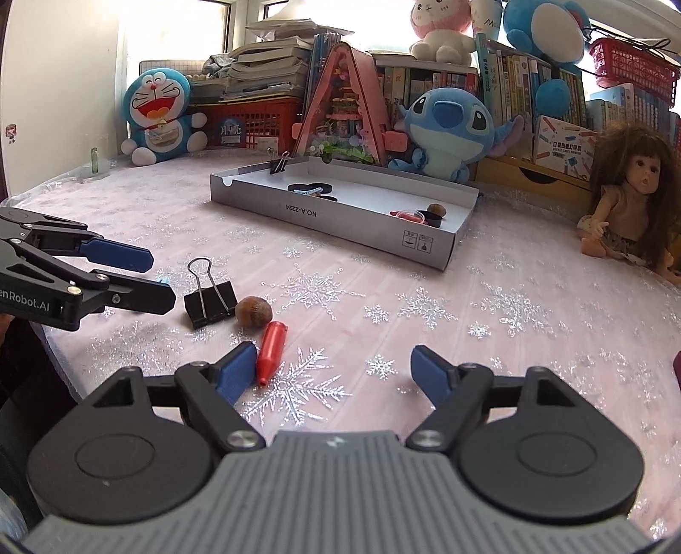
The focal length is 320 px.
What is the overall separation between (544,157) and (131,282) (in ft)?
2.037

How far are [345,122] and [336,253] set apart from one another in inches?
13.35

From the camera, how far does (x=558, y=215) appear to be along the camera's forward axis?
45.1cm

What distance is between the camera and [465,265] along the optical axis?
0.284 m

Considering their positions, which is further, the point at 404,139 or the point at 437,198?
the point at 404,139

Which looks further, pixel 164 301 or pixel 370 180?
pixel 370 180

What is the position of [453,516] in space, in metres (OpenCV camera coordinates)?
(0.018, 0.038, 0.035)

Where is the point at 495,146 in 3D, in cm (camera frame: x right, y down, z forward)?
(26.4, -20.9, 45.5)

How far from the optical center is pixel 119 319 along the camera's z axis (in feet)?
0.582

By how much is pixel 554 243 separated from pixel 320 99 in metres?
0.441

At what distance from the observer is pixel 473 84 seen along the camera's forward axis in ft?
1.530

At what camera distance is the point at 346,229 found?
0.984 feet

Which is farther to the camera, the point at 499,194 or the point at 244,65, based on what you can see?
the point at 244,65

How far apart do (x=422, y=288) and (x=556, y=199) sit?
42.3 cm

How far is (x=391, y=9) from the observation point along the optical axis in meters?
0.611

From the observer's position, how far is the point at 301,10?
0.560 meters

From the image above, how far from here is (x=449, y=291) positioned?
241 millimetres

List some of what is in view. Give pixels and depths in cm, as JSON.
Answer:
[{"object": "Doraemon plush", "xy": [159, 114], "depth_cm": 59.8}, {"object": "nut", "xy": [253, 312], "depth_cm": 18.1}]
